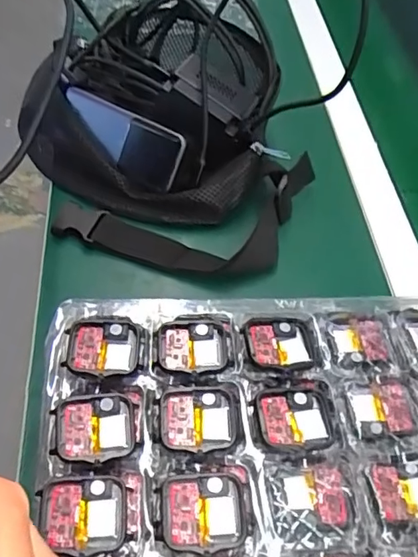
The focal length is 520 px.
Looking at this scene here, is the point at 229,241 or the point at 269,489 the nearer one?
the point at 269,489

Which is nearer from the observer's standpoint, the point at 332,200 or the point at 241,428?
the point at 241,428

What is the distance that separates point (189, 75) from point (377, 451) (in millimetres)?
345

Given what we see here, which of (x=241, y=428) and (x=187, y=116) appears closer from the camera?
(x=241, y=428)

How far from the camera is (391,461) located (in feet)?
0.989

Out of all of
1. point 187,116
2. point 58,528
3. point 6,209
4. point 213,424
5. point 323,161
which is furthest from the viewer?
point 6,209

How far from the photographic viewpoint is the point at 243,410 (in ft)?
1.001

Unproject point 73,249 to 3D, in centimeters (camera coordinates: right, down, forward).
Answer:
(-11.8, -2.5, 45.5)

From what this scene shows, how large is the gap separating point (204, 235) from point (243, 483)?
0.245 m

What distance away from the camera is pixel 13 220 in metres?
1.365

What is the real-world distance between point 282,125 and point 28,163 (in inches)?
45.17

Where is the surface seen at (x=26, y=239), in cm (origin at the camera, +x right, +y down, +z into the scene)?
(-45.7, -9.7, 129.8)

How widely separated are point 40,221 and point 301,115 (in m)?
0.987

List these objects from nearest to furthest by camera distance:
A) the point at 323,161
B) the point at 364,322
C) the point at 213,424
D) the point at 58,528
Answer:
the point at 58,528 < the point at 213,424 < the point at 364,322 < the point at 323,161

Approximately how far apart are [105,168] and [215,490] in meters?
0.307

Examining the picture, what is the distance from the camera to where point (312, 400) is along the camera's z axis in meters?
0.311

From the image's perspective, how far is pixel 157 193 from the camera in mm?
474

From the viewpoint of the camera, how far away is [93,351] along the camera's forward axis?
1.042 ft

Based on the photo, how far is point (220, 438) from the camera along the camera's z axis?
0.962 ft

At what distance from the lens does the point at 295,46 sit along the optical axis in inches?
27.32

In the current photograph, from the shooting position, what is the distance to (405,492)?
30.2 cm

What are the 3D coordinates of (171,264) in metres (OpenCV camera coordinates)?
(-0.032, -0.011, 0.442)
